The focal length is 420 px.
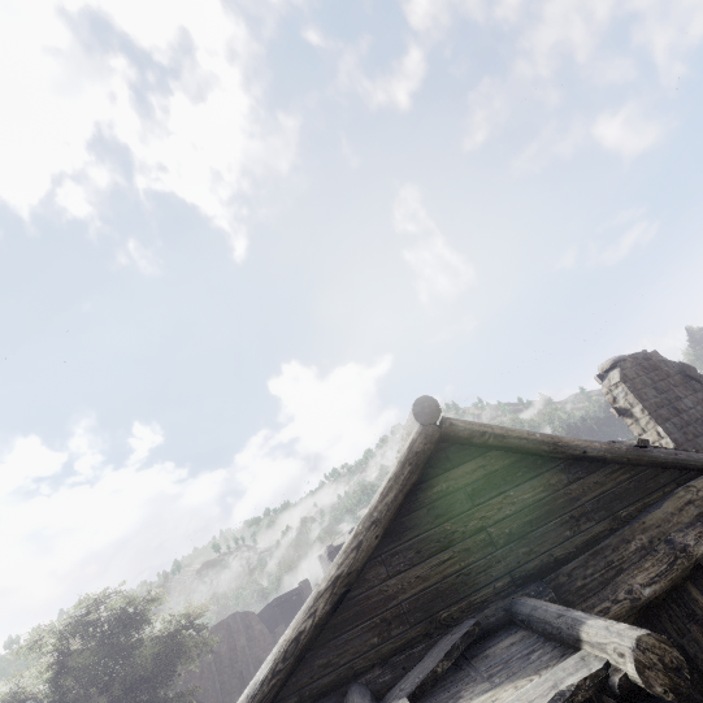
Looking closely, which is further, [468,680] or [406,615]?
[406,615]

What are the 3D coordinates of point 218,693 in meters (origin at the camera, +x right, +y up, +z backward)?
(-16.29, -42.62, -52.45)

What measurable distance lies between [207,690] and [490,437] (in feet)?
215

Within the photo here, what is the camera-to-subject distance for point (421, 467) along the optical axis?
5995mm

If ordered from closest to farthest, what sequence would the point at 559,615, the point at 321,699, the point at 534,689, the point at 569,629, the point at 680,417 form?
1. the point at 534,689
2. the point at 569,629
3. the point at 559,615
4. the point at 321,699
5. the point at 680,417

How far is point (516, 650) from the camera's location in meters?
4.38

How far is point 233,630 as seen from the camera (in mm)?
55913

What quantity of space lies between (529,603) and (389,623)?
1744 millimetres

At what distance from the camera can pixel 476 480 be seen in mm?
6061

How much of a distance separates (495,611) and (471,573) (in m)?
0.50

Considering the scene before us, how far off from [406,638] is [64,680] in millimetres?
20812

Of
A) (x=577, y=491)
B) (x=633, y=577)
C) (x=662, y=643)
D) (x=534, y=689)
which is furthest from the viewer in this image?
(x=577, y=491)

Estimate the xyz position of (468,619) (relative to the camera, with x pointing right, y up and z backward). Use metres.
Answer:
(1.42, -3.23, -4.96)

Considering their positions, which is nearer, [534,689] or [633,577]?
[534,689]

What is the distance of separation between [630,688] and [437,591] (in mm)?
2543

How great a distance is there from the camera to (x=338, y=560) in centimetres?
548

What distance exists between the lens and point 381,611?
17.5ft

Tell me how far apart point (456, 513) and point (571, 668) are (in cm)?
242

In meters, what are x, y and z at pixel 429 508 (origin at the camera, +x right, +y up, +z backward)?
(1.13, -2.25, -5.87)

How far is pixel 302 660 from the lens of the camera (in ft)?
16.7

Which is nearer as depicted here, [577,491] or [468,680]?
[468,680]

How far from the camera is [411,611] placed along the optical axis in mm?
5331

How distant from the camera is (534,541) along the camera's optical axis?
5.71 m
